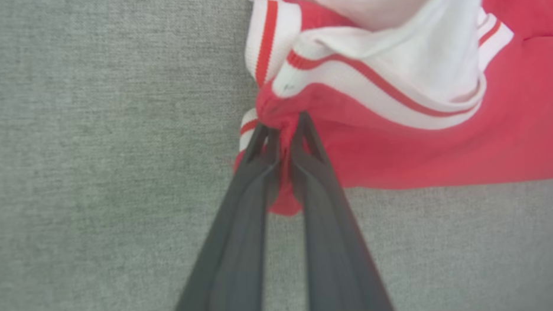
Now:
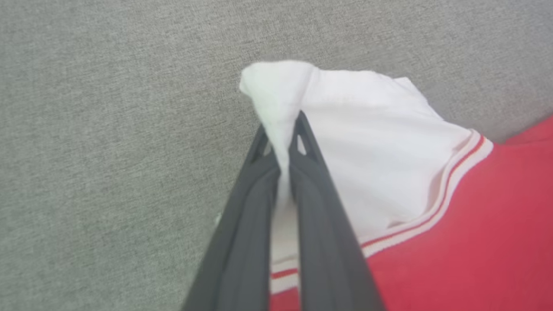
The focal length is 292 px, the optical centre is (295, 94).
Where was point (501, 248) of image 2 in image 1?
[517, 43]
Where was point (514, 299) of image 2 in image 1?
[517, 85]
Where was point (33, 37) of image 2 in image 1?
out of view
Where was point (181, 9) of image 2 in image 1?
out of view
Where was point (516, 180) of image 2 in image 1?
out of view
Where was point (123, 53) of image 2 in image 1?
out of view
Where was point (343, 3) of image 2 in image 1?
out of view
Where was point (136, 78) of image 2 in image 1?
out of view
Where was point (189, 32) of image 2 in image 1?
out of view
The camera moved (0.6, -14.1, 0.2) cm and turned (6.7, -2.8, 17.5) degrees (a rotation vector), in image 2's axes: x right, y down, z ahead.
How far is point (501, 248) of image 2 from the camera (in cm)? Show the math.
Same point in image 1: (517, 43)
Lens distortion: too large to triangulate
Depth ≈ 16.6 cm
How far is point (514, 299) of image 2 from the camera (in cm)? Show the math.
Same point in image 1: (517, 85)
Lens distortion: too large to triangulate
Depth ≈ 15.6 cm
